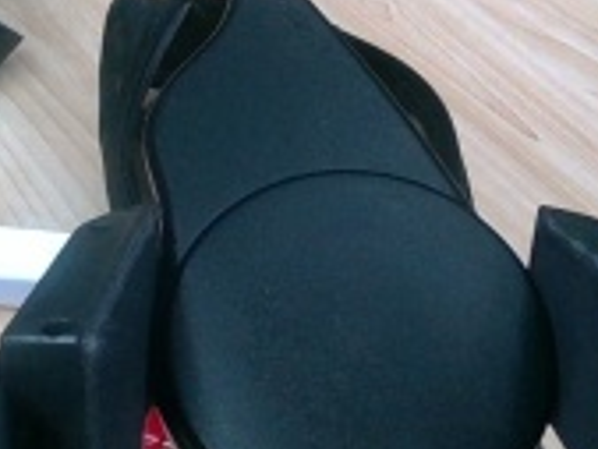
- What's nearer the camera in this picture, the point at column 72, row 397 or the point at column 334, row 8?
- the point at column 72, row 397
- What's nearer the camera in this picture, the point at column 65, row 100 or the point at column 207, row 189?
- the point at column 207, row 189
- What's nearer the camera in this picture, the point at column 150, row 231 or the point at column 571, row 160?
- the point at column 150, row 231
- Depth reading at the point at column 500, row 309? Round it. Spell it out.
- nine centimetres
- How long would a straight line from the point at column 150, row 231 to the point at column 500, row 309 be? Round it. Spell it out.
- four centimetres
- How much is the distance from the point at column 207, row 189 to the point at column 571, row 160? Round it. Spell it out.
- twenty-four centimetres
